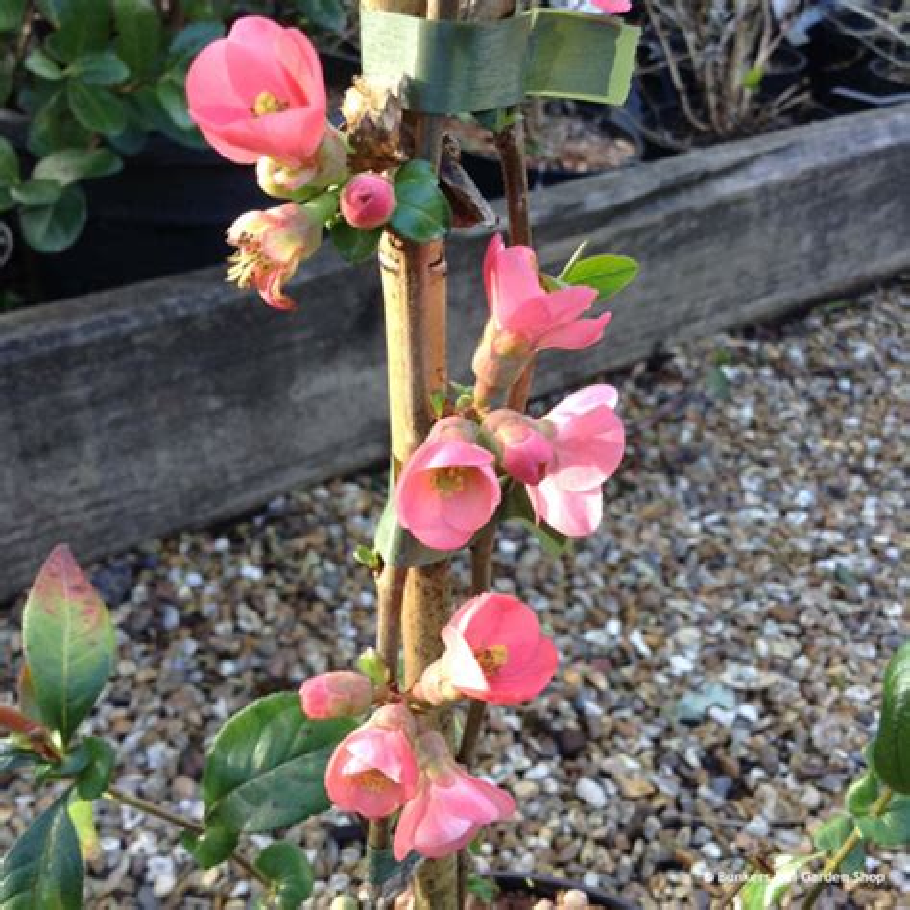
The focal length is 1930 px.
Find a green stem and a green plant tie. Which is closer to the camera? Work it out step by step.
Green stem: at (179, 824), depth ≈ 62.3 cm
Green plant tie: at (500, 58), depth ≈ 48.8 cm
Compare the depths: 48.8 < 62.3
Answer: green plant tie
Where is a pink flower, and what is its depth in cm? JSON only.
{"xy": [578, 461], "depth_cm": 50.7}
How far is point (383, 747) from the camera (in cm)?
50.7
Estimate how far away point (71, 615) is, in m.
0.623
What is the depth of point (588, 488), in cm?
50.5
